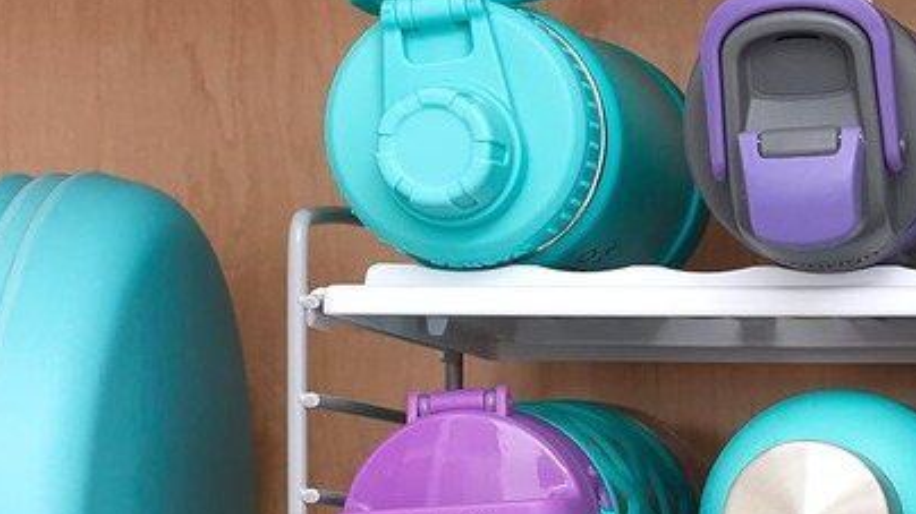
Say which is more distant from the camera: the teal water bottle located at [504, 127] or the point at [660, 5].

The point at [660, 5].

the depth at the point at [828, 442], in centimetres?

Approx. 87.8 cm.

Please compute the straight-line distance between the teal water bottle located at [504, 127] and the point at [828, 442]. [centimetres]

Approx. 12.3 cm.

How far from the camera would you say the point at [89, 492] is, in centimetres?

Approx. 93.8 cm.

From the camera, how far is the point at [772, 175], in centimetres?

Approx. 85.1 cm.

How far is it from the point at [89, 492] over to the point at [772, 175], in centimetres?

Approx. 23.5 cm.

